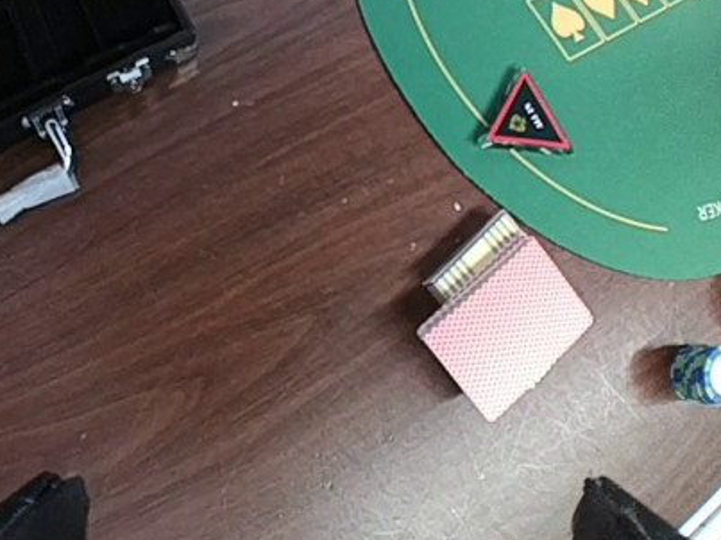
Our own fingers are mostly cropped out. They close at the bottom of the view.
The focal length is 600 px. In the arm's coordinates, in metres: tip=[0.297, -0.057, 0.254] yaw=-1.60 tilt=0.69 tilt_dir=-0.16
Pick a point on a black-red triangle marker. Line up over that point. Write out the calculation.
Black-red triangle marker: at (523, 126)
Spot straight below the gripper: (276, 411)
Gap right in the picture: about 0.157 m
Gap up in the picture: about 0.178 m
Picture right, in the arm's axes = (cos(yaw), sin(yaw)) = (cos(-1.60), sin(-1.60)) = (-0.029, -1.000)
Picture up, in the arm's axes = (-sin(yaw), cos(yaw)) = (1.000, -0.029)
Move = gap right * picture right + gap up * picture up = 0.157 * (-0.029, -1.000) + 0.178 * (1.000, -0.029) = (0.173, -0.162) m
New position = tip + move = (0.297, -0.057) + (0.173, -0.162) = (0.470, -0.219) m
Length of the move = sqrt(0.173^2 + (-0.162)^2) = 0.237 m
Lined up already (within 0.02 m)? 0.237 >= 0.02, so no
